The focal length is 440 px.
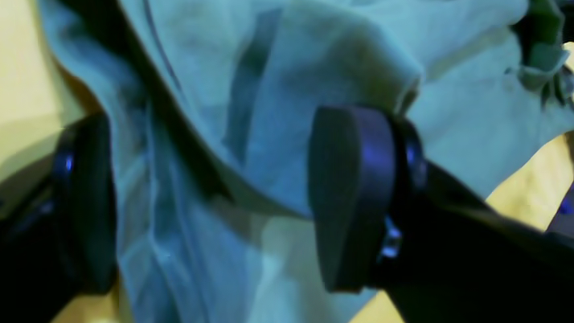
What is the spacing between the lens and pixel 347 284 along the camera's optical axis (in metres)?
0.092

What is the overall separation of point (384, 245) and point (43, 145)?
9.1cm

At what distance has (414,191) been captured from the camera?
8.4 centimetres

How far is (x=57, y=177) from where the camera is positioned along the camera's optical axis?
0.079 m

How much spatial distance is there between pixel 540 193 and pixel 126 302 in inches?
17.96

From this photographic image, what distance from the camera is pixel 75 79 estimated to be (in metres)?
0.113

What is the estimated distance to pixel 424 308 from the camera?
0.084 metres

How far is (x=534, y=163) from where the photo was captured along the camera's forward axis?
46.0cm

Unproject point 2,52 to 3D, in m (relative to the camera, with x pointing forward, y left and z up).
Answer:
(0.106, 0.075, 0.029)

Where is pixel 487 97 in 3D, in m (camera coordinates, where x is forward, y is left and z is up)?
(0.350, -0.148, 0.048)

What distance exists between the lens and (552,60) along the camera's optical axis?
0.456 meters

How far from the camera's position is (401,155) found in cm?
8.6

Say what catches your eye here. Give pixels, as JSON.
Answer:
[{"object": "T-shirt", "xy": [270, 31]}]
